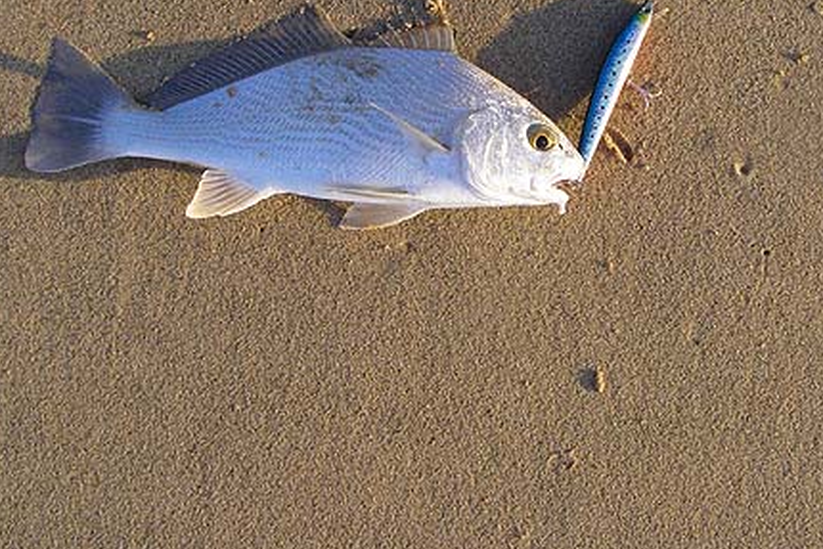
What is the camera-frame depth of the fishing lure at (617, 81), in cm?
71.3
